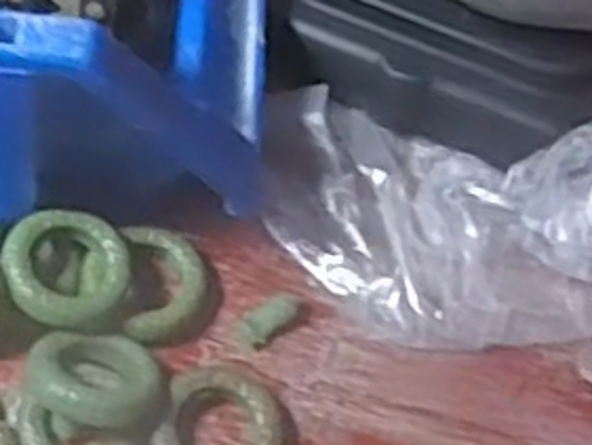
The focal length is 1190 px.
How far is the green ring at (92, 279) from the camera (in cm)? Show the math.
Endpoints: (1, 270), (131, 270)
True size ≈ 3.1 cm
Apparent size = 131 - 1 = 130 px
Depth = focal length · true size / apparent size = 1190 · 3.1 / 130 = 28.4 cm
